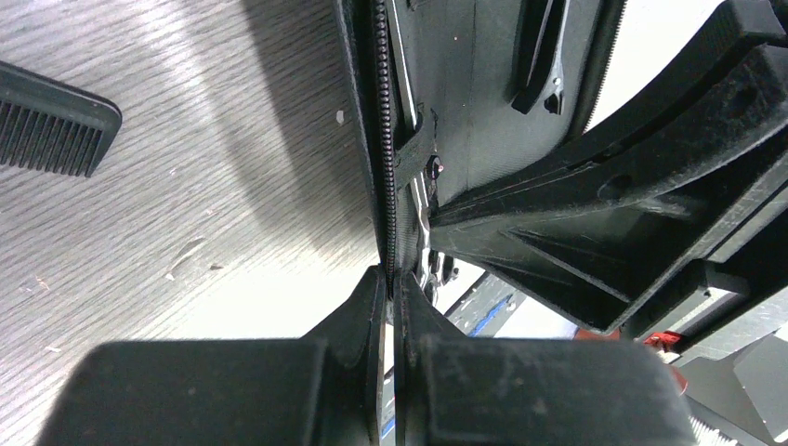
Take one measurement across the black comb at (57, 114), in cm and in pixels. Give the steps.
True size ~ 2.1 cm
Edges: (49, 171), (62, 83)
Size in pixels = sqrt((62 - 49)**2 + (171 - 83)**2) = 89 px
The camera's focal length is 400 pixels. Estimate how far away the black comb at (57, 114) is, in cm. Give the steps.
Depth = focal length * true size / size in pixels = 400 * 2.1 / 89 = 9.4 cm
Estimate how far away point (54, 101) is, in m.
0.088
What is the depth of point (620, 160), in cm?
11.7
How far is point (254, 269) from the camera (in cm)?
15.4
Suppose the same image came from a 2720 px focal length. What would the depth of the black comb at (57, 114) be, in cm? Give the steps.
Depth = focal length * true size / size in pixels = 2720 * 2.1 / 89 = 64.2 cm
